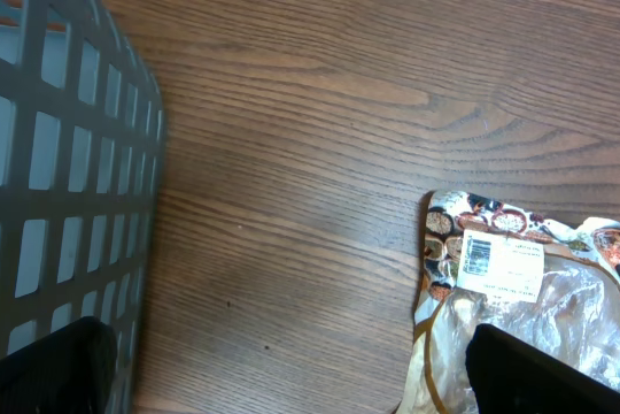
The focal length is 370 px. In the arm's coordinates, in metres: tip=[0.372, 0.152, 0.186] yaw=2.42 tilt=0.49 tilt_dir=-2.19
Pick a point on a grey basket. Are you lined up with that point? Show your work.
Grey basket: pixel (57, 178)
Spot straight below the gripper: (299, 259)
Gap right in the image ≈ -0.093 m
Gap up in the image ≈ 0.046 m
Image right, in the arm's axes = (cos(yaw), sin(yaw)) = (cos(2.42), sin(2.42)) = (-0.751, 0.661)
Image up, in the arm's axes = (-sin(yaw), cos(yaw)) = (-0.661, -0.751)
Move = gap right · image right + gap up · image up = -0.093 · (-0.751, 0.661) + 0.046 · (-0.661, -0.751) = (0.039, -0.096) m
New position = tip + move = (0.372, 0.152) + (0.039, -0.096) = (0.411, 0.056) m
Distance to move = √(0.039² + (-0.096)²) = 0.104 m
Lined up (within 0.02 m)? 0.104 ≥ 0.02, so no
